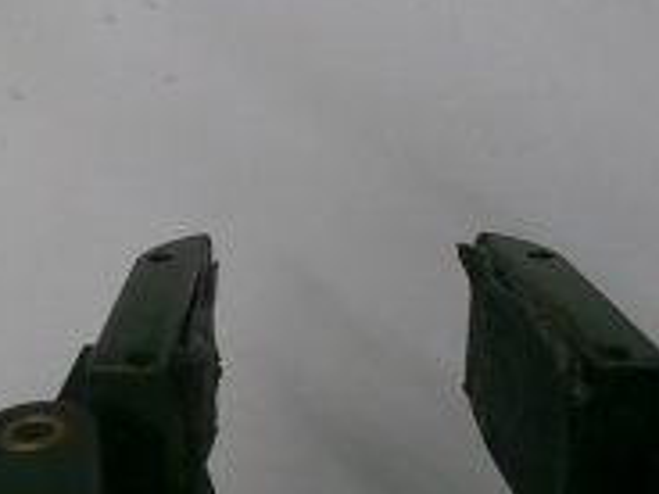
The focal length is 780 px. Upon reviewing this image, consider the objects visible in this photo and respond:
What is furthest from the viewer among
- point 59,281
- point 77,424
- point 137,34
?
point 137,34

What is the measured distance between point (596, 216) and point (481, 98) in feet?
0.112

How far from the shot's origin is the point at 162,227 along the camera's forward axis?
15.8 centimetres

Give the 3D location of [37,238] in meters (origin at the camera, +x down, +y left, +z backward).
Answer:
(-0.002, 0.060, -0.157)

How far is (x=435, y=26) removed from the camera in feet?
0.574

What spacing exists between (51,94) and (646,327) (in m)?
0.132

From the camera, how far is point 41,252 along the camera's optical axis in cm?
15.6

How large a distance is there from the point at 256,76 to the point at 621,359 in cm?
11.7

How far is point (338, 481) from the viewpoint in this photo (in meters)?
0.142

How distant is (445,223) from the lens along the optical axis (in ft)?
0.521

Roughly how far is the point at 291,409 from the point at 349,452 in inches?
0.51

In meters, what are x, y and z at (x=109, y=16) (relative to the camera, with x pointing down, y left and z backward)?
(-0.053, 0.051, -0.175)

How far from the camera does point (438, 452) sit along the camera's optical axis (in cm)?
14.4

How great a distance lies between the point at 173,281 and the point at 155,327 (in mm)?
11

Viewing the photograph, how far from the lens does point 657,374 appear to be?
7.1cm

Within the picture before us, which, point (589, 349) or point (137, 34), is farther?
point (137, 34)

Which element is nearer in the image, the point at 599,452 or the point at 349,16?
the point at 599,452

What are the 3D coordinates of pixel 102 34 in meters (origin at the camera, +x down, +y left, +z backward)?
(-0.048, 0.052, -0.173)

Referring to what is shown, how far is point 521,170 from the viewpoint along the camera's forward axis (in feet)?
0.535

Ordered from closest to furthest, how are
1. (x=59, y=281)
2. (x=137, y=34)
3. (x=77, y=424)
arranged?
1. (x=77, y=424)
2. (x=59, y=281)
3. (x=137, y=34)

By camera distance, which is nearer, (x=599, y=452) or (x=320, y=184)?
(x=599, y=452)

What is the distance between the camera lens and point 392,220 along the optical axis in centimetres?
15.9
